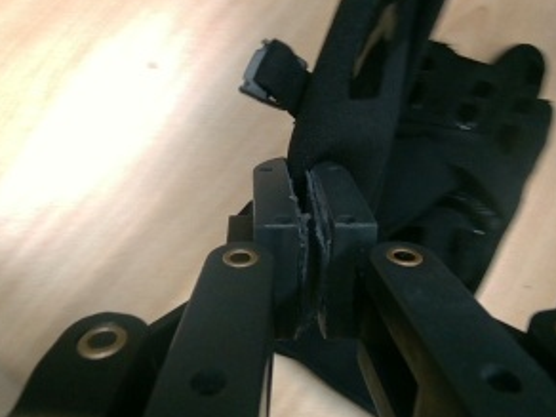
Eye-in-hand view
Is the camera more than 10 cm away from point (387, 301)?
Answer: No.
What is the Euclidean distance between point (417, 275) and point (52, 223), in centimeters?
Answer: That's roughly 16 cm.
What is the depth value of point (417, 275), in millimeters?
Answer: Depth: 71 mm.
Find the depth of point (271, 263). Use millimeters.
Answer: The camera is 76 mm from point (271, 263).
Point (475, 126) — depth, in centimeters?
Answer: Maybe 22 cm.
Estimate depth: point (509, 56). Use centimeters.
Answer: The depth is 24 cm.
